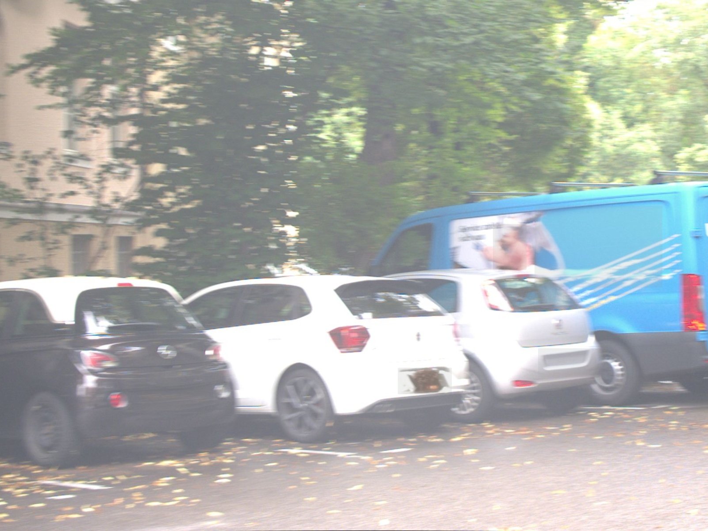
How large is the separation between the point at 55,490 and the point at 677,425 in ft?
20.4

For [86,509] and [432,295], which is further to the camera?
[432,295]

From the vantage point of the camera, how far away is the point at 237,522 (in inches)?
343

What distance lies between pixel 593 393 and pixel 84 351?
5791mm

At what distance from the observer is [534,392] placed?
14.1 meters

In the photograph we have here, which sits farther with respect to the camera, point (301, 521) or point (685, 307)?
point (685, 307)

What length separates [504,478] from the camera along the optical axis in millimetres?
10583

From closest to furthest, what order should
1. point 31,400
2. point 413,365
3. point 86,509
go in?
point 86,509 → point 31,400 → point 413,365

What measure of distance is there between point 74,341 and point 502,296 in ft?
15.1

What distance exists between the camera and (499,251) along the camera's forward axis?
17.0m

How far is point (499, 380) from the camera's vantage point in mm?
14139

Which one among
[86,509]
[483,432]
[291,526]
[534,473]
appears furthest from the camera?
[483,432]

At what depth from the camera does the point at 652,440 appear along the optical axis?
1297 cm

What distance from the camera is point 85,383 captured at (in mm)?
11268

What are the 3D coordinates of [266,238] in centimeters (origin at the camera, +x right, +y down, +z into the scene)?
(-103, -31, 1778)

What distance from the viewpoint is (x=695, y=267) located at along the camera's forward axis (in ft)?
49.7

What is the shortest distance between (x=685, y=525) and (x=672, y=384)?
7.67 metres

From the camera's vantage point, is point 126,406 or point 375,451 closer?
point 126,406

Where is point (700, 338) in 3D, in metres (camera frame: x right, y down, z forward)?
(3.45, 0.72, 15.07)

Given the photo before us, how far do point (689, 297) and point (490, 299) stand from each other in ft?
7.05

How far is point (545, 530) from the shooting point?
8637mm

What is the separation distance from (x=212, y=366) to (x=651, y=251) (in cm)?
558

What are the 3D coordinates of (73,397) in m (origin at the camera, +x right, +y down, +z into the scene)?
(-2.13, 0.99, 11.52)
